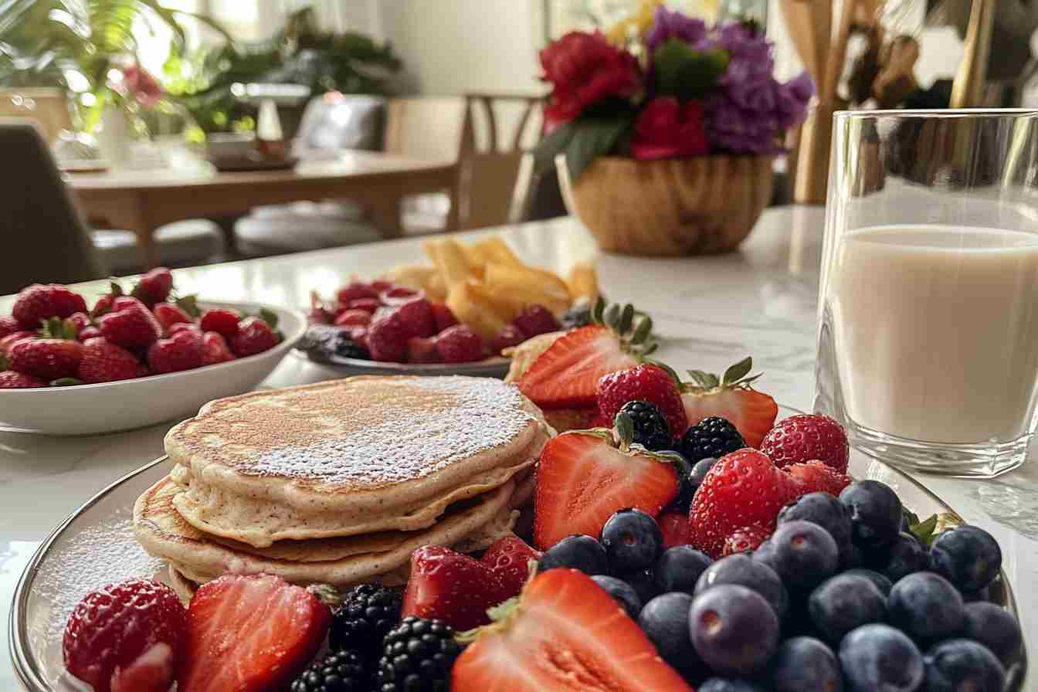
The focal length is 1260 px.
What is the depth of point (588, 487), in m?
0.324
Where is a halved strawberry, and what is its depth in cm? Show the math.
Position in the image: (595, 485)
Opposite edges: (534, 500), (673, 466)
Span in the image = √((673 − 534)² + (500 − 466)²) = 143 px
Physical span ≈ 3.7 cm
Depth = focal length × physical span / span in the image = 1260 × 3.7 / 143 = 32.6 cm
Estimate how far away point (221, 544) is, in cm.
32.6
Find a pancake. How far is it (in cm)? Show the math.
Position in the image: (349, 452)
Opposite edges: (178, 476), (542, 423)
Span in the image = √((542 − 178)² + (476 − 423)²) = 368 px
Physical span ≈ 10.0 cm
Depth = focal length × physical span / span in the image = 1260 × 10.0 / 368 = 34.2 cm
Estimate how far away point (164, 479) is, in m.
0.354
